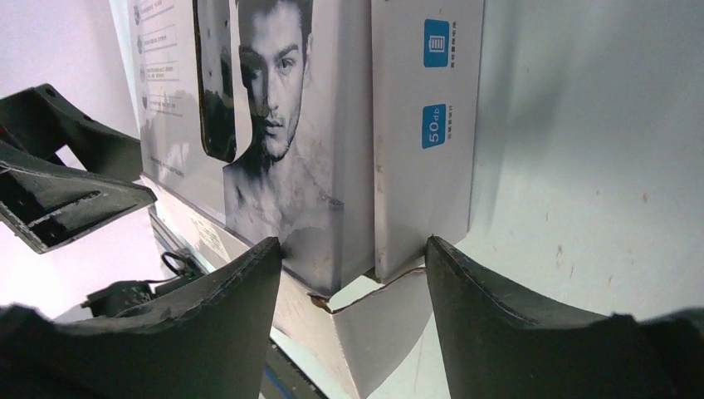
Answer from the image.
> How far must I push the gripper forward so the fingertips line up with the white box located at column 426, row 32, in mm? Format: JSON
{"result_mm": 40}
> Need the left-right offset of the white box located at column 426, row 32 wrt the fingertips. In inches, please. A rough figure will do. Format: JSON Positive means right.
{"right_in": 1}
